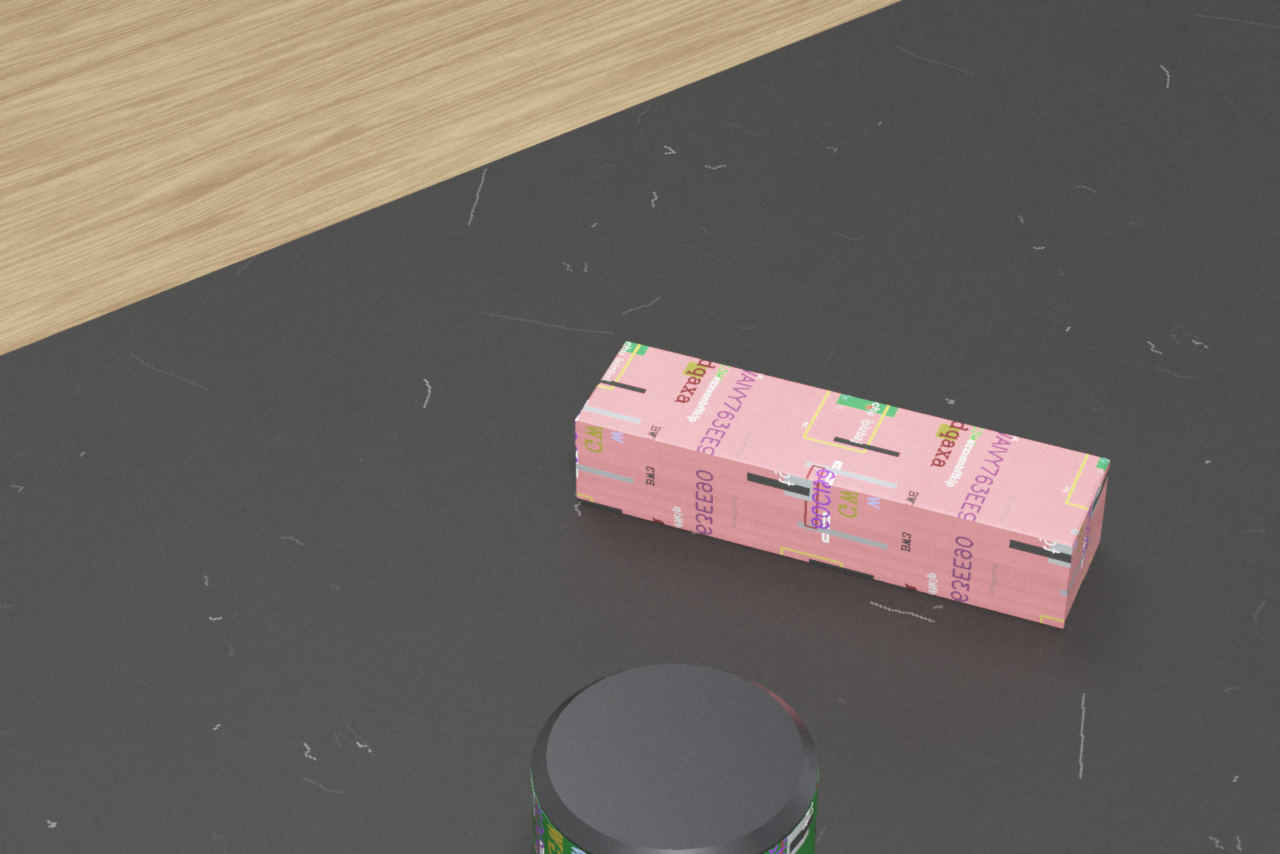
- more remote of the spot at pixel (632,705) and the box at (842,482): the box at (842,482)
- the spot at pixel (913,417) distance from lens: 1.01 m
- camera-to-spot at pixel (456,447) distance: 1.06 m
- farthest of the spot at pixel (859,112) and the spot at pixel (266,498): the spot at pixel (859,112)
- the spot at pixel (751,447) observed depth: 1.00 m
